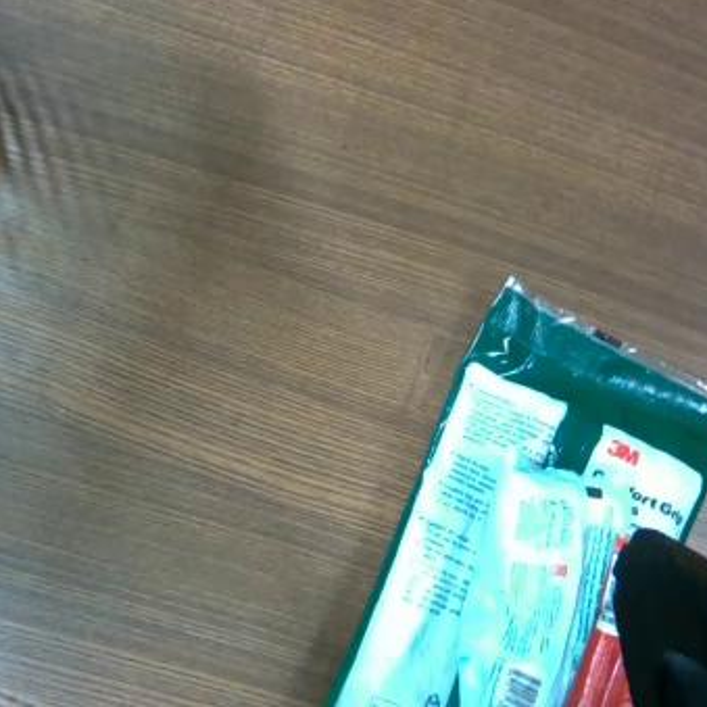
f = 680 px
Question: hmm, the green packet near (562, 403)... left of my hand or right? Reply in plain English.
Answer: To grasp the green packet near (562, 403), the jaws have to slide right.

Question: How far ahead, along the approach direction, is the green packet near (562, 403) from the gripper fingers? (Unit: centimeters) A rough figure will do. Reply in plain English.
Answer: The axial distance from the jaws to the green packet near (562, 403) is 20 cm.

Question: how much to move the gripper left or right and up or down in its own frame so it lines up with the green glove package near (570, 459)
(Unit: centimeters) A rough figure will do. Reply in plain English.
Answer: To line the gripper up with the green glove package near (570, 459) in its own frame, it should move 14 cm to the right and 12 cm down.

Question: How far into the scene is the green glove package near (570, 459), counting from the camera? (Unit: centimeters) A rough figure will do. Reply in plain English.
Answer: The green glove package near (570, 459) appears at a camera distance of 32 cm.

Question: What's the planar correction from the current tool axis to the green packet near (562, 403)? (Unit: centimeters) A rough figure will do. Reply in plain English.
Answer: To line the gripper up with the green packet near (562, 403) in its own frame, it should move 14 cm to the right and 10 cm down.

